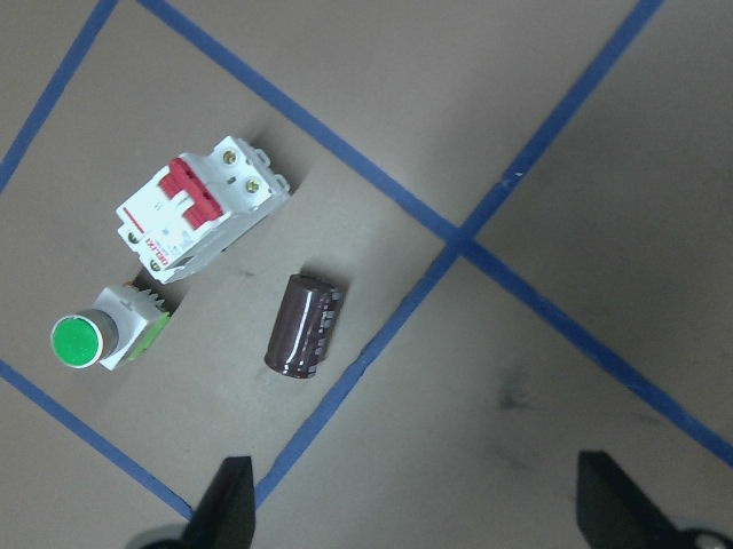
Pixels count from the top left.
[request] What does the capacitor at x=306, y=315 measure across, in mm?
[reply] 30 millimetres.
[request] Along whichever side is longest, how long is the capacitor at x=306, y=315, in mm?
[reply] 55 millimetres.
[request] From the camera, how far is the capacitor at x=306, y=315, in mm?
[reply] 278 millimetres.
